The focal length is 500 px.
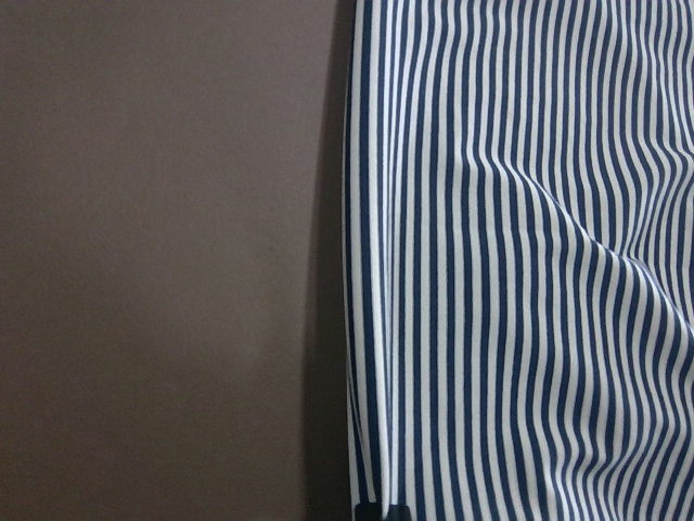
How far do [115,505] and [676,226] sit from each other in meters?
0.247

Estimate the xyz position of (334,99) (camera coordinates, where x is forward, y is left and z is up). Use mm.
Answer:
(184, 5, 60)

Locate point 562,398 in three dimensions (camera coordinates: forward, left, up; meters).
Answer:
(0.201, -0.085, -0.054)

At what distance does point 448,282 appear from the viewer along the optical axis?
7.60 inches

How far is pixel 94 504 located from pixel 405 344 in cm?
10.9

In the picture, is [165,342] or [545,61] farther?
[545,61]

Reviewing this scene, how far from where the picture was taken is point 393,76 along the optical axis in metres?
0.193

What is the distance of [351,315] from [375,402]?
0.029 meters

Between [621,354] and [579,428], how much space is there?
0.036m

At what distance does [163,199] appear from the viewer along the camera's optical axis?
0.160m

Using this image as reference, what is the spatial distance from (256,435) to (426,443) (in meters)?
0.062

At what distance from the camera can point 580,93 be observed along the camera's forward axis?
22.2 cm

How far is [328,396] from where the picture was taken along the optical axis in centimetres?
16.8

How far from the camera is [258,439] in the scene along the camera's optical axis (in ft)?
0.521

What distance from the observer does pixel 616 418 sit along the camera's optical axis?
0.204 m

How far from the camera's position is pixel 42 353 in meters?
0.143

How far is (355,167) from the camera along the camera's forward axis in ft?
0.579

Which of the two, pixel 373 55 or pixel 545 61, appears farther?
pixel 545 61

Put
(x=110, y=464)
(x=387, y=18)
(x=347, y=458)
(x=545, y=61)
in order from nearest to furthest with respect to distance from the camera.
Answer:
1. (x=110, y=464)
2. (x=347, y=458)
3. (x=387, y=18)
4. (x=545, y=61)

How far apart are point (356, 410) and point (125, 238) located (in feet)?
0.298

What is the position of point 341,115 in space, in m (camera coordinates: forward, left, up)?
(0.184, 0.002, 0.054)

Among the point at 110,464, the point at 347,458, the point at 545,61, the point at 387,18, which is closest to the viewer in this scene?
the point at 110,464

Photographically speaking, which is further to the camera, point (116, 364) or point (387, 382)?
point (387, 382)
